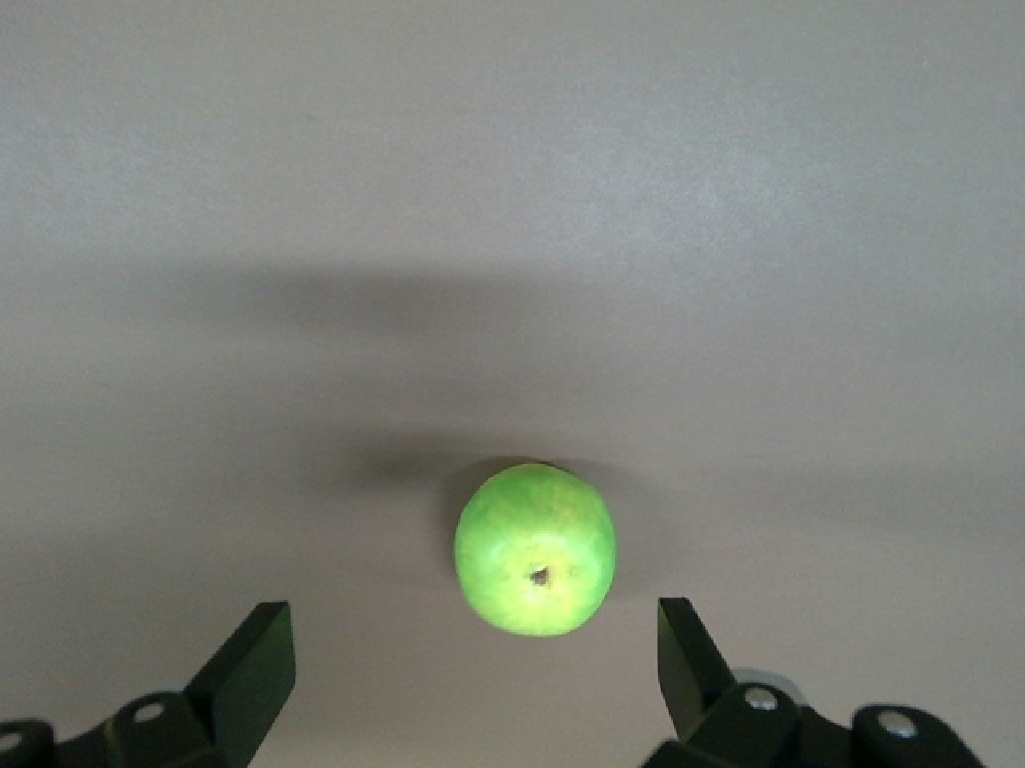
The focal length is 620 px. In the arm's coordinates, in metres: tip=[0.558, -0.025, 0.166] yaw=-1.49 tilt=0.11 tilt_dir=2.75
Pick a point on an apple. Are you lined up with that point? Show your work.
Apple: pixel (535, 535)
Going straight down, the gripper lands at: (508, 433)
Offset right in the image ≈ 0.015 m
Offset up in the image ≈ -0.028 m
Image right, in the arm's axes = (cos(yaw), sin(yaw)) = (cos(-1.49), sin(-1.49)) = (0.081, -0.997)
Image up, in the arm's axes = (-sin(yaw), cos(yaw)) = (0.997, 0.081)
Move = offset right × image right + offset up × image up = 0.015 × (0.081, -0.997) + (-0.028) × (0.997, 0.081) = (-0.027, -0.017) m
Target = tip + move = (0.558, -0.025) + (-0.027, -0.017) = (0.531, -0.042) m
Distance to move = √((-0.027)² + (-0.017)²) = 0.032 m
Lined up (within 0.02 m)? 0.032 ≥ 0.02, so no
